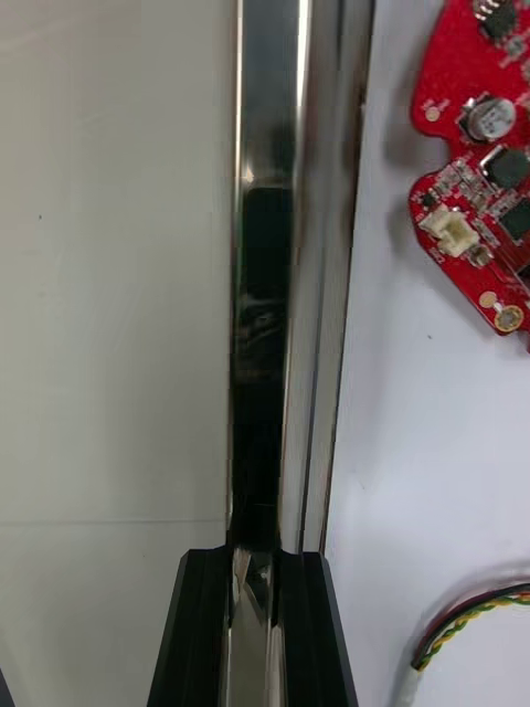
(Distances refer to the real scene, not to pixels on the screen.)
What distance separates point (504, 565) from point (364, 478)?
4.6 cm

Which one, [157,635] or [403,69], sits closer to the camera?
[403,69]

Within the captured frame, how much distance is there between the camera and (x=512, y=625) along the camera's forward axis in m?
0.12

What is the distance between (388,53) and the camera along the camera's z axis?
0.09 meters

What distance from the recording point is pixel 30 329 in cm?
11.9

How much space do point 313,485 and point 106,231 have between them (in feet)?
0.28

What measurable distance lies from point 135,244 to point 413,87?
71 mm

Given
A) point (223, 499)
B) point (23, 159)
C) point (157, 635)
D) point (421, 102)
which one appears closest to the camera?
point (421, 102)

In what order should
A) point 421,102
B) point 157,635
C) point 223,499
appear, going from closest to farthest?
1. point 421,102
2. point 223,499
3. point 157,635

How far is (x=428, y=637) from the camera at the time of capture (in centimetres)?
12.9

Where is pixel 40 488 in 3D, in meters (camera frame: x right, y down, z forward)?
(-0.068, 0.043, 0.136)

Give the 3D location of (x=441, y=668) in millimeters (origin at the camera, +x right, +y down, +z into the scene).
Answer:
(57, 97, 132)

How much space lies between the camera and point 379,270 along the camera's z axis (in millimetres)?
100

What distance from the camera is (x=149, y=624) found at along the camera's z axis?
0.486 feet

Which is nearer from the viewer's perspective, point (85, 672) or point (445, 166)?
point (445, 166)

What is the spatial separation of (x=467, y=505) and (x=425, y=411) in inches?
1.18

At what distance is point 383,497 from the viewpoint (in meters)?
0.12

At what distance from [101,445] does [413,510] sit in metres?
0.09

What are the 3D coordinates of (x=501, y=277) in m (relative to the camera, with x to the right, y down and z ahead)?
(0.053, -0.016, 0.093)

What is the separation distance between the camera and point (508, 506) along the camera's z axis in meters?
0.11

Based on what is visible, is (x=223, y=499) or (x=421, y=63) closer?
(x=421, y=63)

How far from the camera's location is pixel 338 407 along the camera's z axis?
0.368ft

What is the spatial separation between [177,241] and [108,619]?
0.431ft
